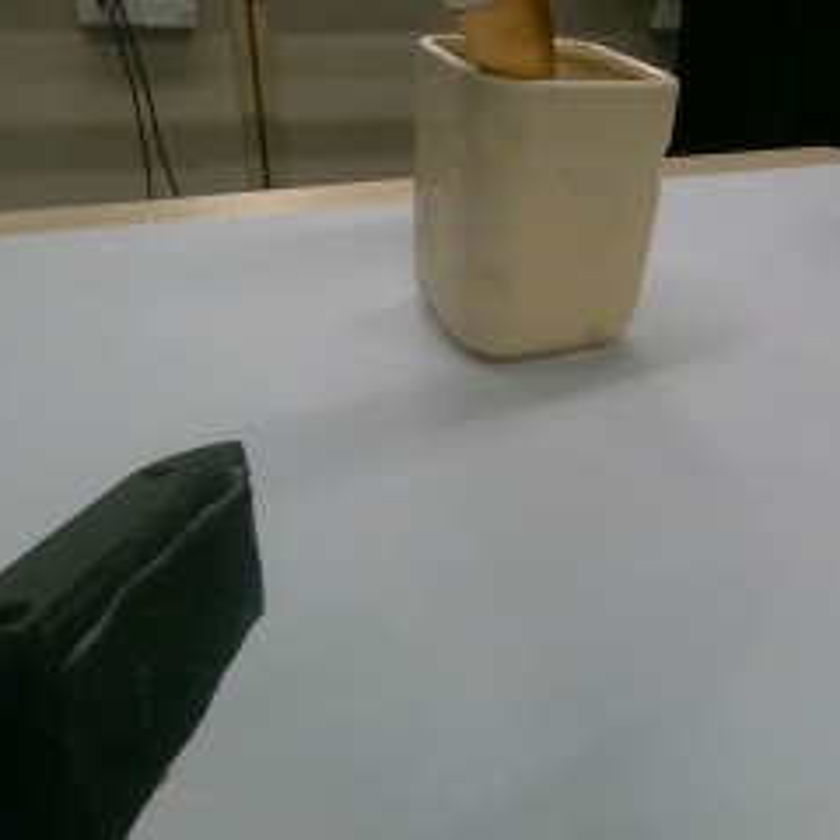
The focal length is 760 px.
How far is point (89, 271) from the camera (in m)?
0.344
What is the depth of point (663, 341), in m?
0.342
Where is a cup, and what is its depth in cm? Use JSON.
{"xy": [537, 148], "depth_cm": 25.7}
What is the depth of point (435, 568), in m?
0.217
